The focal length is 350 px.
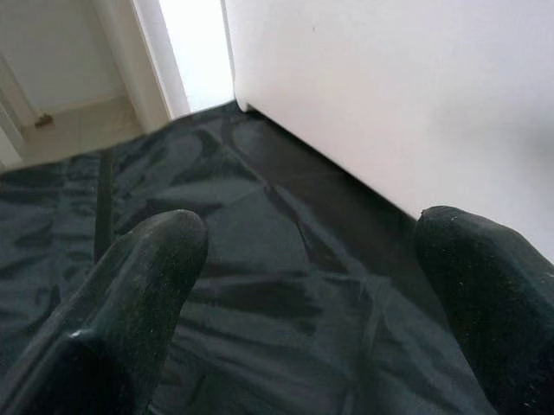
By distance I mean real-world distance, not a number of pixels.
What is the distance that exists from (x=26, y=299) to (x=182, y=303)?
8.48 inches

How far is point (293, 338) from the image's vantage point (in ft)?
0.625

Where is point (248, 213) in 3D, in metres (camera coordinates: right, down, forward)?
(-0.026, 0.006, 0.295)

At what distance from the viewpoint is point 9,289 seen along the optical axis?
25.0 centimetres

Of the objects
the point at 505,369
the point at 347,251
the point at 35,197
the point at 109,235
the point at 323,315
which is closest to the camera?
the point at 505,369

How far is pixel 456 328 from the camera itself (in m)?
0.082

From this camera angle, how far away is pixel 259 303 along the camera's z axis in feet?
0.699

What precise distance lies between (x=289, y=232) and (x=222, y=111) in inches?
12.02

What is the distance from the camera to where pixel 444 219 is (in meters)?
0.088

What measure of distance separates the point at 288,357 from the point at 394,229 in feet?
0.407

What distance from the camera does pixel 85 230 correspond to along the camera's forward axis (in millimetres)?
305

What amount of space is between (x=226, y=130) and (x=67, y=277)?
268 millimetres

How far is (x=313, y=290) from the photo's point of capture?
0.712ft

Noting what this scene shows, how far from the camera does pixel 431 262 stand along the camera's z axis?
0.093 metres

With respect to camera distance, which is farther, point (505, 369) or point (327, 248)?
point (327, 248)

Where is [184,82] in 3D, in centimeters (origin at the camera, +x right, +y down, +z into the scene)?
(-14.2, -18.7, 52.7)

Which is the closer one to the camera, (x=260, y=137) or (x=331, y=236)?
(x=331, y=236)

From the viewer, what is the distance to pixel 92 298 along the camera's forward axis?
0.196 ft

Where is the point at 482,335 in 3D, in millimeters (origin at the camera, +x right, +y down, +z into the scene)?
(42, 26, 72)

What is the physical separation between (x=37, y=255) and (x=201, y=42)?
1.224 feet

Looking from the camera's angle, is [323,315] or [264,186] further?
[264,186]

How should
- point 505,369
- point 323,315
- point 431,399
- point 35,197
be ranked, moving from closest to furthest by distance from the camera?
point 505,369 → point 431,399 → point 323,315 → point 35,197

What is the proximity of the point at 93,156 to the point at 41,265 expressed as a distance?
208 millimetres
